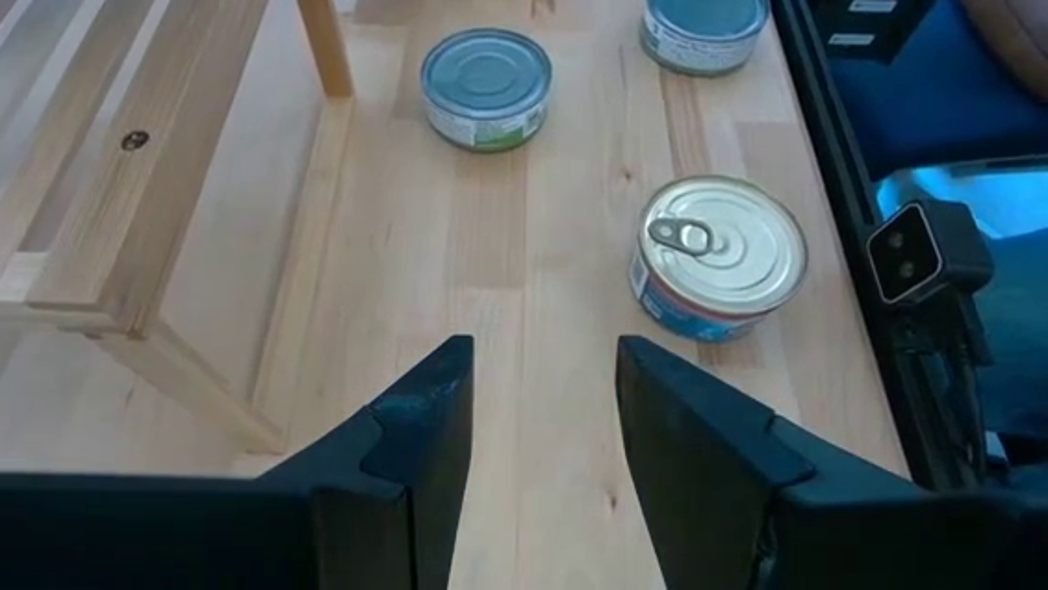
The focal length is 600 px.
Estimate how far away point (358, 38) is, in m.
0.456
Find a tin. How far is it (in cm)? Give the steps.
Position in the image: (720, 258)
Opposite edges: (638, 240), (800, 280)
Span in the image = √((800 - 638)² + (280 - 240)²) = 167 px
Actual span ≈ 8.1 cm
Depth = focal length × actual span / span in the image = 600 × 8.1 / 167 = 29.1 cm
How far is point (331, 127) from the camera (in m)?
0.406
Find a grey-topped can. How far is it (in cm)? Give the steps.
Position in the image: (703, 23)
Opposite edges: (645, 11), (759, 30)
Span in the image = √((759 - 645)² + (30 - 11)²) = 116 px
Actual span ≈ 7.8 cm
Depth = focal length × actual span / span in the image = 600 × 7.8 / 116 = 40.3 cm
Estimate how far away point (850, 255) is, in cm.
35.4
